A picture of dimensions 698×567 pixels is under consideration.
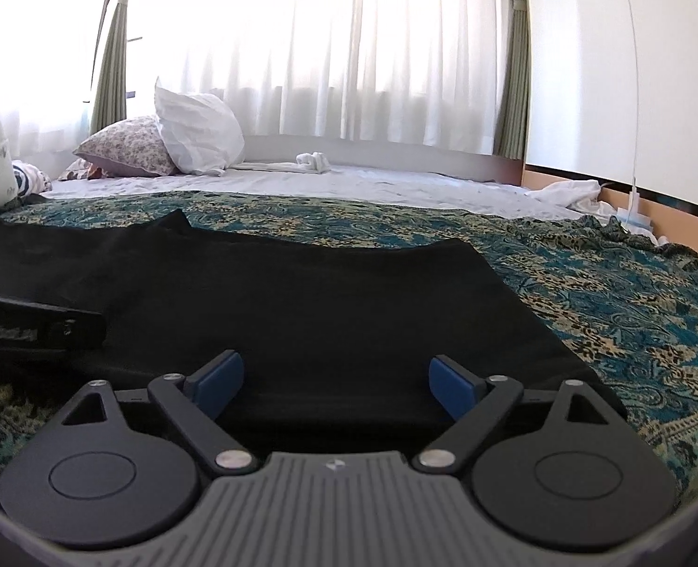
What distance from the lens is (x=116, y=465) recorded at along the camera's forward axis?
0.154ft

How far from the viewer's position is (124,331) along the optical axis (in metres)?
0.15

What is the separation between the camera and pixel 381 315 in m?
0.19

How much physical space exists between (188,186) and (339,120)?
41.39 inches

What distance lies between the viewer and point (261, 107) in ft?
5.10

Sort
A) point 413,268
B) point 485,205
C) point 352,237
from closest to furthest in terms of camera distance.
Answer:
1. point 413,268
2. point 352,237
3. point 485,205

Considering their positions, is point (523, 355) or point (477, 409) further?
point (523, 355)

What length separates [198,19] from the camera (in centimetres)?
132.5

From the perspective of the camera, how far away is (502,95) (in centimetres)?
155.5

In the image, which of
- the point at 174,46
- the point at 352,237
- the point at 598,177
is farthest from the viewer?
the point at 174,46

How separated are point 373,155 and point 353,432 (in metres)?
1.71

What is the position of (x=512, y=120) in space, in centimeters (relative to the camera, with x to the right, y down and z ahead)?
(87.2, -85.1, 155.7)

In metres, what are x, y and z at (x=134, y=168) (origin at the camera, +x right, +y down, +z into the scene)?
(-0.729, -0.390, 0.982)

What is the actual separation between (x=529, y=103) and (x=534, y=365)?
71.32 inches

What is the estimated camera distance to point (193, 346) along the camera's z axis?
0.15 m

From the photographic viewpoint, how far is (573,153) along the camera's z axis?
3.759 feet

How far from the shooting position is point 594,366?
7.05 inches

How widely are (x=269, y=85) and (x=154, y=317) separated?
1.71 metres

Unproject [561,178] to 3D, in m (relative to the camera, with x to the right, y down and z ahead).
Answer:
(0.911, -0.442, 1.246)

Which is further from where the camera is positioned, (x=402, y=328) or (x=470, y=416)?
(x=402, y=328)

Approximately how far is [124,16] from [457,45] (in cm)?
182.2

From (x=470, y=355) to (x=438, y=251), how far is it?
0.496ft
